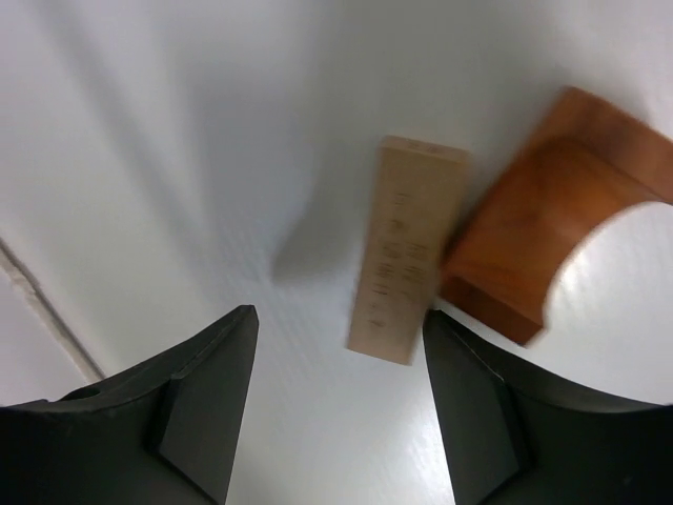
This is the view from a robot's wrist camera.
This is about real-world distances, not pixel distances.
the point at [575, 51] to the point at [14, 347] dist:
10.7 inches.
farther of the point at [246, 455] and the point at [575, 51]:
The point at [246, 455].
distant one of the point at [35, 175], the point at [655, 284]:
The point at [35, 175].
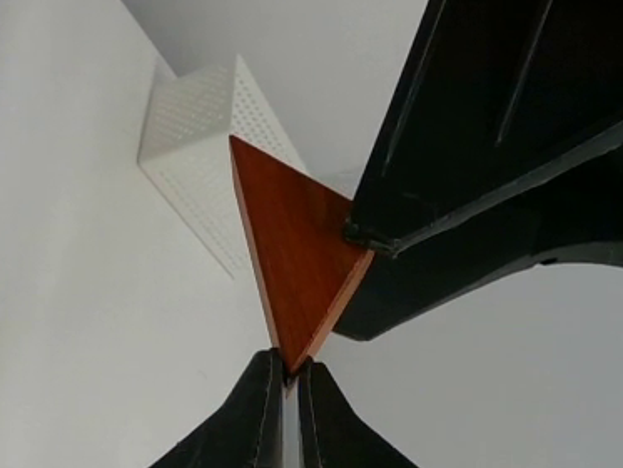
the point at [174, 398] to the point at [515, 467] dist:
15.4 inches.
farther of the point at [30, 363] and the point at [466, 440]:
The point at [466, 440].
distant one of the point at [515, 467], the point at [174, 398]:
The point at [515, 467].
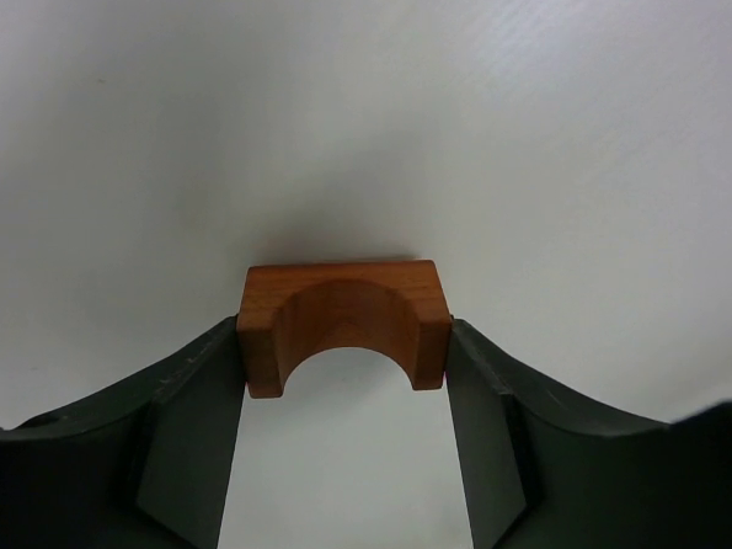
the point at [199, 347] to the point at [201, 428] dist:
0.8 inches.
farther of the point at [689, 49] and the point at [561, 419]:
The point at [689, 49].
distant one of the point at [422, 372], the point at [539, 478]:
The point at [422, 372].
